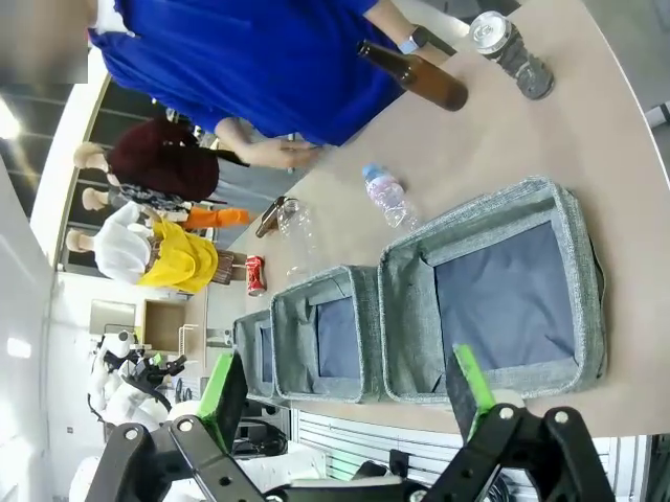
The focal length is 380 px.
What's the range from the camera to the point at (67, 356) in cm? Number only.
438.7
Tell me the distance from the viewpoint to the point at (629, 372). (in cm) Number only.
29.6
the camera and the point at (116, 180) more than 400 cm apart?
no
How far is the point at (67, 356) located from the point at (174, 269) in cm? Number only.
364.7
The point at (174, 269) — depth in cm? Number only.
243.7
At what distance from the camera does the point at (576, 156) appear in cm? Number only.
38.1
